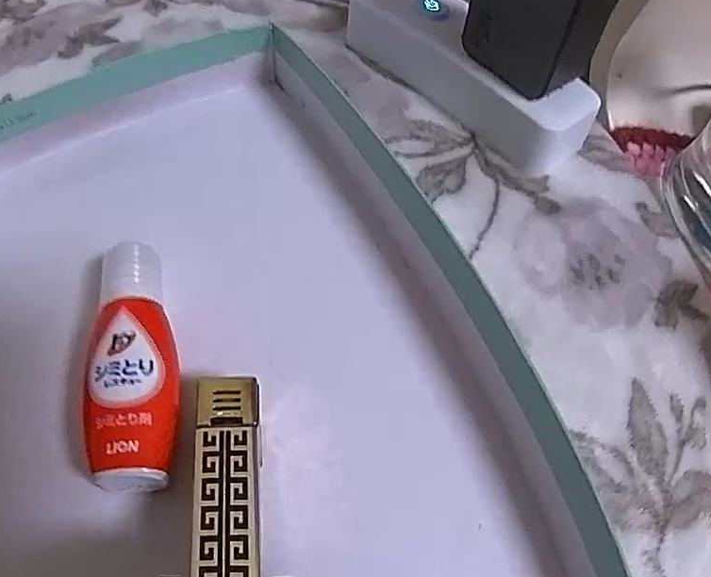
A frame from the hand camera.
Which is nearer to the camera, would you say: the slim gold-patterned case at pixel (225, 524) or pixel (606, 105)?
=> the slim gold-patterned case at pixel (225, 524)
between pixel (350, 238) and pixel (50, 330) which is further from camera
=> pixel (350, 238)
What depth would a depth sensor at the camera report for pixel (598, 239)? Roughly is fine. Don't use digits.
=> twenty-two centimetres
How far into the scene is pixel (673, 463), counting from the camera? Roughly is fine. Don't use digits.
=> eighteen centimetres
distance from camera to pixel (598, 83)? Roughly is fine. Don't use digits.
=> twenty-seven centimetres
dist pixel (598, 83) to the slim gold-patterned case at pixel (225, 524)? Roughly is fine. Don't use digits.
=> twenty-eight centimetres
